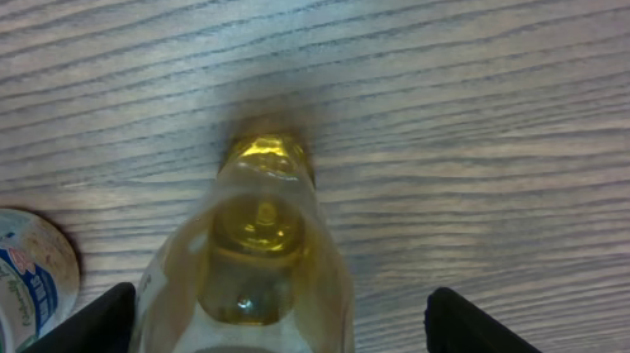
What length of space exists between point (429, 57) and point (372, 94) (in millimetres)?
31

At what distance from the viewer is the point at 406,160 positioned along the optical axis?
201mm

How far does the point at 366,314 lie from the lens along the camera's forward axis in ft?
0.712

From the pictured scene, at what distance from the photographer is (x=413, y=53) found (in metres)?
0.190

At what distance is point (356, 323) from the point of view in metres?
0.218

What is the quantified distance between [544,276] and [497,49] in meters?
0.120

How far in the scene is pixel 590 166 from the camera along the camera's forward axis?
0.688ft

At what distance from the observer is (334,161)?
19.8cm

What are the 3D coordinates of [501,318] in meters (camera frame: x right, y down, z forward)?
(0.098, 0.075, 0.224)

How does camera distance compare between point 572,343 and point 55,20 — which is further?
point 572,343

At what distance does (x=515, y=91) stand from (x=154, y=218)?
7.23 inches

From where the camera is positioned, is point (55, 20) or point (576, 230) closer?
point (55, 20)

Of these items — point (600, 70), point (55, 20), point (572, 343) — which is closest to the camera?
point (55, 20)

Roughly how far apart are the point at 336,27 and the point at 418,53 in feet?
0.132

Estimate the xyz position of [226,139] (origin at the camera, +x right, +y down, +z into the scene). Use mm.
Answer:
(-42, -17, 191)

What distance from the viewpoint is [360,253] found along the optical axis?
0.210 metres

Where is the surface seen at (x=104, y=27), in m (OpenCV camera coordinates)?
(-0.094, -0.067, 0.176)

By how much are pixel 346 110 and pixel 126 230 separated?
121 mm

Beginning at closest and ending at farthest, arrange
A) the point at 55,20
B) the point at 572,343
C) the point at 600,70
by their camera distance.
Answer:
the point at 55,20 < the point at 600,70 < the point at 572,343

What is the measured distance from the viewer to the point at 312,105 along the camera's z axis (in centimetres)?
19.1

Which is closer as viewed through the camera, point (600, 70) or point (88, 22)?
point (88, 22)

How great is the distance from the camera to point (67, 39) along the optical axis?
0.576 ft
